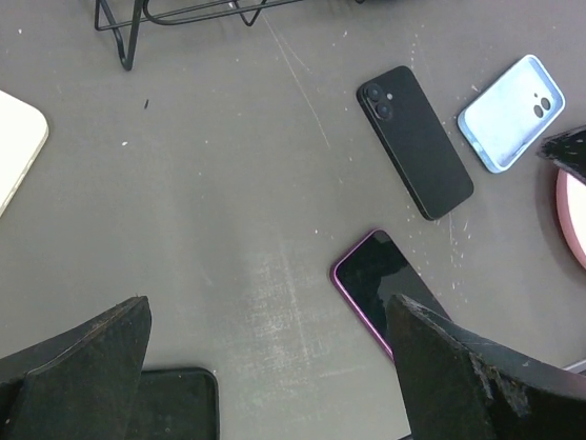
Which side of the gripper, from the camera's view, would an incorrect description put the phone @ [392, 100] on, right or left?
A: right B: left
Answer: B: left
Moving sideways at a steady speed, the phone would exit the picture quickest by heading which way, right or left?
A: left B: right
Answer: B: right
